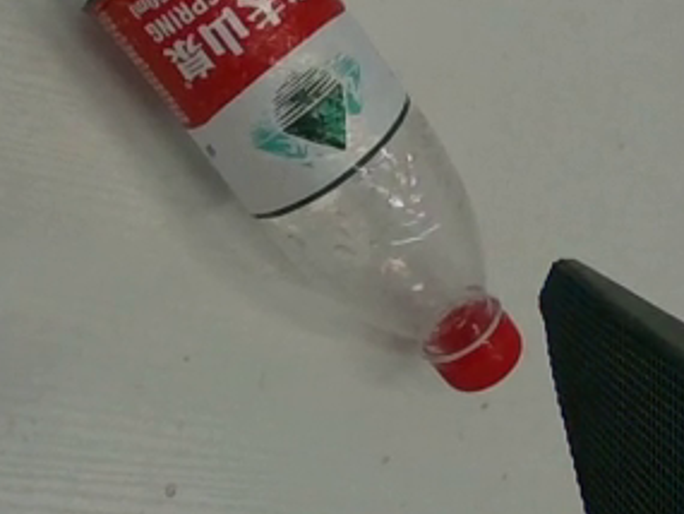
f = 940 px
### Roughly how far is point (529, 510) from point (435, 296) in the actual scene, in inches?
~5.3 in

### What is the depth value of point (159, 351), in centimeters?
~30.7 cm

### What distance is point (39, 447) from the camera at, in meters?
~0.287 m

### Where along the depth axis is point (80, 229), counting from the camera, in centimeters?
~29.0 cm

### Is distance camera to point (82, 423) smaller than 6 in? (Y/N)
N

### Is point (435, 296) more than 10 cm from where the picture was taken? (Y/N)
Y

